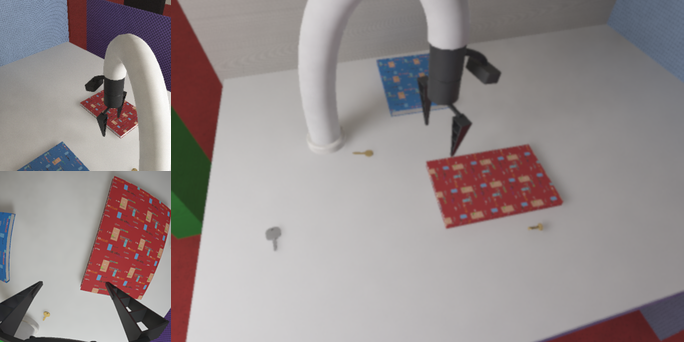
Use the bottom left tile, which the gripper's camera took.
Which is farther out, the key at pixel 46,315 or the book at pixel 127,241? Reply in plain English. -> Comparing the book at pixel 127,241 and the key at pixel 46,315, the more distant object is the key.
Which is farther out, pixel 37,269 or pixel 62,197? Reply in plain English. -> Comparing pixel 62,197 and pixel 37,269, the more distant object is pixel 37,269.
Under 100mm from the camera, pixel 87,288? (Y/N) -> N.
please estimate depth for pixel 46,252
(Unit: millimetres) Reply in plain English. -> Pixel 46,252 has a depth from the camera of 195mm.
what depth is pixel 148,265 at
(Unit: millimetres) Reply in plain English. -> The distance between the lens and pixel 148,265 is 200mm.
